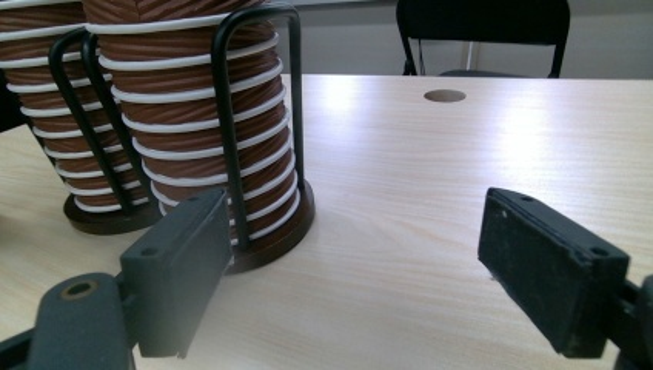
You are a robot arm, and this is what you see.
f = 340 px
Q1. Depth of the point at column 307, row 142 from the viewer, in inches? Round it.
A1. Depth: 13 in.

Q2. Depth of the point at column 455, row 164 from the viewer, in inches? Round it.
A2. Depth: 11 in.

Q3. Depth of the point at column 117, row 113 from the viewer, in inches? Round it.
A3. Depth: 7 in.

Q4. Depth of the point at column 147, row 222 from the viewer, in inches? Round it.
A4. Depth: 9 in.

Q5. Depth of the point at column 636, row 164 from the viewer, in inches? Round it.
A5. Depth: 10 in.

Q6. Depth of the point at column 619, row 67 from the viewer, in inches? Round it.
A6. Depth: 49 in.

